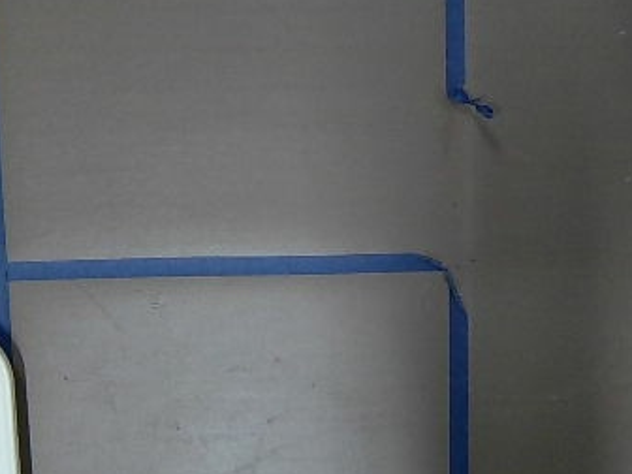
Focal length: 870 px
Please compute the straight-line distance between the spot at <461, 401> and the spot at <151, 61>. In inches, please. 9.4
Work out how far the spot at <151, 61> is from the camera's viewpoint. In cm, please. 45.8
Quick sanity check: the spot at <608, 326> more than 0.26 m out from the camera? Yes
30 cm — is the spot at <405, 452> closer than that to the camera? No
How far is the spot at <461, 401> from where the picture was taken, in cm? 45.6
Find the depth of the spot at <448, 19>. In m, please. 0.444
